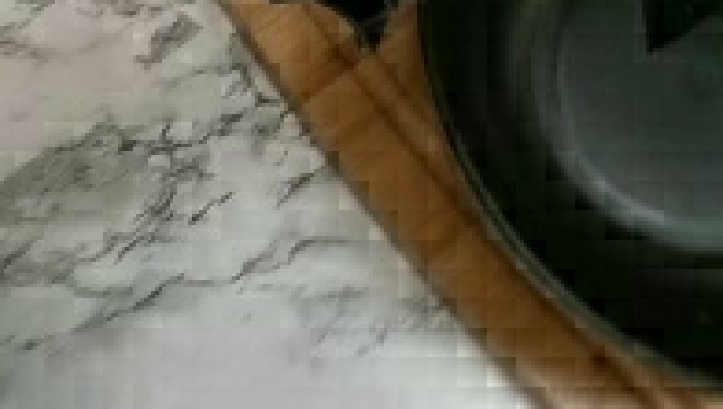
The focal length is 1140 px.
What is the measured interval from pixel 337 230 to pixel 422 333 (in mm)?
35

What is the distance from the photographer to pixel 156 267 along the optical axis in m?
0.30

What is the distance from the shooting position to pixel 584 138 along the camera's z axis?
0.965 feet

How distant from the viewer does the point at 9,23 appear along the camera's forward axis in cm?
30.5

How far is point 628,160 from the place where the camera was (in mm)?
294

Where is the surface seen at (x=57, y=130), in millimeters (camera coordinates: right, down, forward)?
(-81, -20, 302)

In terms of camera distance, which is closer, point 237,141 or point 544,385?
point 544,385

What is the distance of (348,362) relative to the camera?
0.30 meters

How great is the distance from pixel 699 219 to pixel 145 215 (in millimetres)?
143

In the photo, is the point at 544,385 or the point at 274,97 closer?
the point at 544,385

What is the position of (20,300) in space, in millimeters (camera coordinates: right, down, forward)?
(-89, 25, 294)

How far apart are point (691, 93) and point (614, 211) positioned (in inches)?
1.50

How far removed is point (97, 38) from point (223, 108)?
3.9 centimetres

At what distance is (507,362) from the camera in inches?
11.28

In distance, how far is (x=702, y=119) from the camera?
29.8cm

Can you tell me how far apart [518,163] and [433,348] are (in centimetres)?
5.5

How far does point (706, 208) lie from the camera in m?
0.29

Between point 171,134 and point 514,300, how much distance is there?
0.330 feet

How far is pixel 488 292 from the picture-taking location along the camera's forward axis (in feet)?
0.94

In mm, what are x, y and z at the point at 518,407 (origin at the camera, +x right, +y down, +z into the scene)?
(41, 53, 300)
